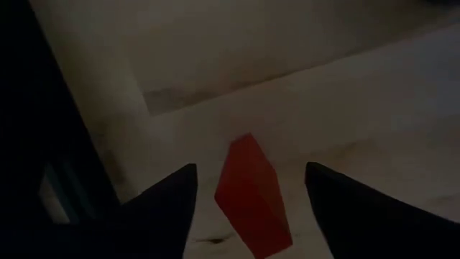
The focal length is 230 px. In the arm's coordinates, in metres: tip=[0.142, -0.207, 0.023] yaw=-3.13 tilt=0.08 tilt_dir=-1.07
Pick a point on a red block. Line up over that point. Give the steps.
Red block: pixel (251, 194)
Where the gripper would land: (253, 172)
Error right in the picture ≈ -0.002 m
Error up in the picture ≈ 0.003 m
Picture right, in the arm's axes = (cos(yaw), sin(yaw)) = (cos(-3.13), sin(-3.13)) = (-1.000, -0.012)
Picture up, in the arm's axes = (-sin(yaw), cos(yaw)) = (0.012, -1.000)
Move = error right × picture right + error up × picture up = -0.002 × (-1.000, -0.012) + 0.003 × (0.012, -1.000) = (0.002, -0.003) m
Goal = tip + move = (0.142, -0.207) + (0.002, -0.003) = (0.144, -0.210) m
Distance to move = √(0.002² + (-0.003)²) = 0.004 m
Lined up to begin with (within 0.02 m)? 0.004 < 0.02, so yes
